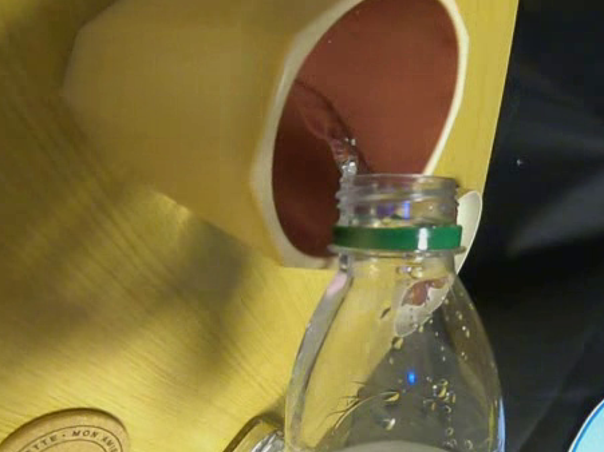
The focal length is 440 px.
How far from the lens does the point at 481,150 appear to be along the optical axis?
614mm

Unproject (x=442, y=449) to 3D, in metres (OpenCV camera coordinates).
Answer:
(0.030, 0.058, 0.083)

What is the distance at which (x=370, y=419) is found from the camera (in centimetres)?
8.8

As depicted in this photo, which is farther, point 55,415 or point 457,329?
point 55,415

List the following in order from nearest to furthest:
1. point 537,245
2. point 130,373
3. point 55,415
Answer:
point 55,415 < point 130,373 < point 537,245

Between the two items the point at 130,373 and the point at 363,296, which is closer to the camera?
the point at 363,296

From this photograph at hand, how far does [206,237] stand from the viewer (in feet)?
0.992

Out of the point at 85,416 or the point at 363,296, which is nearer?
the point at 363,296

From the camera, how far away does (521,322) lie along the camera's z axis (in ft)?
1.950

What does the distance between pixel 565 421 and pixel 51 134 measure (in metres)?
0.664

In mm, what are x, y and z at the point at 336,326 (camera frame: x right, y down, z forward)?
(8, 26, 98)

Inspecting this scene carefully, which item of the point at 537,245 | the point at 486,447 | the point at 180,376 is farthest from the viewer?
the point at 537,245

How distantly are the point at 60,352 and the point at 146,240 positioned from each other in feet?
0.316

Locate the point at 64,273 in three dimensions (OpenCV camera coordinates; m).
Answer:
(-0.135, 0.023, 0.221)

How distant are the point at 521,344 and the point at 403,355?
1.936 ft

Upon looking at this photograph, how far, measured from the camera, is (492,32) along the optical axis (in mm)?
453

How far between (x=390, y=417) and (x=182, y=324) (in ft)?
0.849

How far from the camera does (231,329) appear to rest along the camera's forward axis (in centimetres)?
36.7

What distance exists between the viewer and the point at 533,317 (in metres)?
0.595

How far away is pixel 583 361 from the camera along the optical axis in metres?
0.521

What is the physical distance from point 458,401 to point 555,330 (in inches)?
24.02

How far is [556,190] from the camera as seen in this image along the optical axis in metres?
0.773

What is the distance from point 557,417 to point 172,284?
539 mm
